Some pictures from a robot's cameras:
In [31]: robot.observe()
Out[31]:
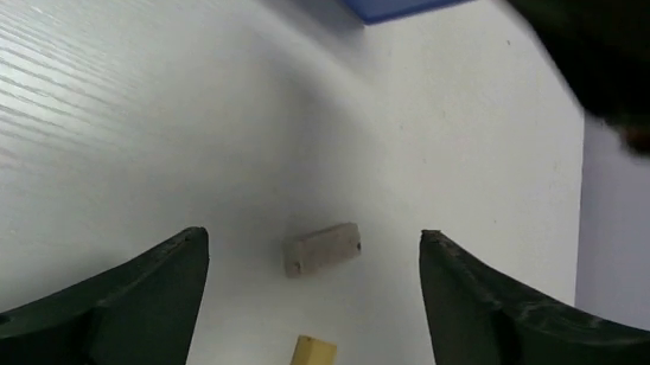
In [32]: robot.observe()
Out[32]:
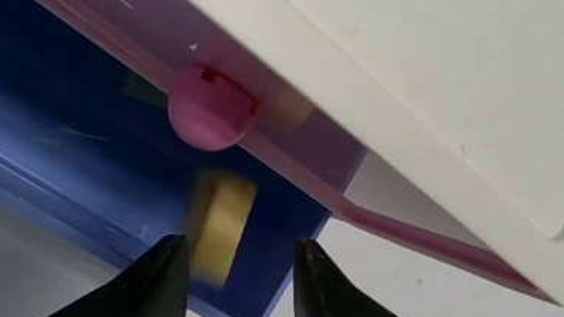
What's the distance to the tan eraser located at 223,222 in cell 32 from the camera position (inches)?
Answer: 6.0 in
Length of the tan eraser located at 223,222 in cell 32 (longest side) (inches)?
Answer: 1.2 in
